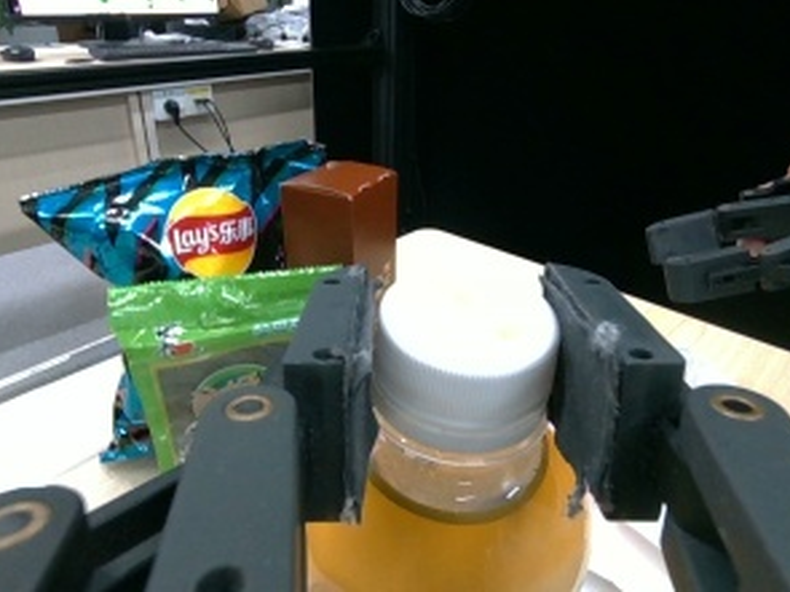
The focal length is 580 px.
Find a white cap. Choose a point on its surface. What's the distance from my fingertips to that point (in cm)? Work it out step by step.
Where the fingertips would meet: pixel (462, 304), depth ≈ 11.2 cm
White cap: pixel (467, 344), depth ≈ 7.7 cm
Forward = object depth − fingertip depth = 7.7 − 11.2 = -3.5 cm
Right of the fingertips ≈ -0.3 cm
Down from the fingertips ≈ 0.3 cm
Distance = √(forward² + right² + down²) = √((-3.5)² + (-0.3)² + 0.3²) = 3.5 cm
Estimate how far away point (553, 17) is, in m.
1.200
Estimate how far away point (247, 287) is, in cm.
29.9
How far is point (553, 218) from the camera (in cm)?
134.7
